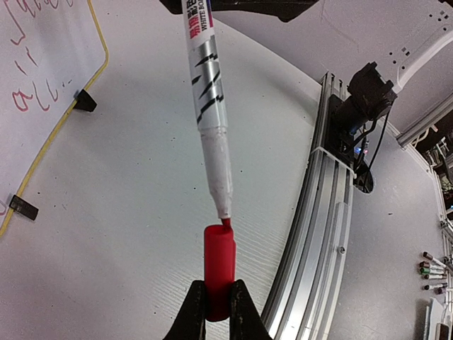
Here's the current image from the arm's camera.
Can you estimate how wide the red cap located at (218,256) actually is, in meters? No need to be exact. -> Approx. 0.01 meters.
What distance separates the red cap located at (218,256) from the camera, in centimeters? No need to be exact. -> Approx. 8 centimeters.
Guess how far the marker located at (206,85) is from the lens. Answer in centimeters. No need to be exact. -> Approx. 7 centimeters.
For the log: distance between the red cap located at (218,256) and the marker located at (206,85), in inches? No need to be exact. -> Approx. 2 inches.
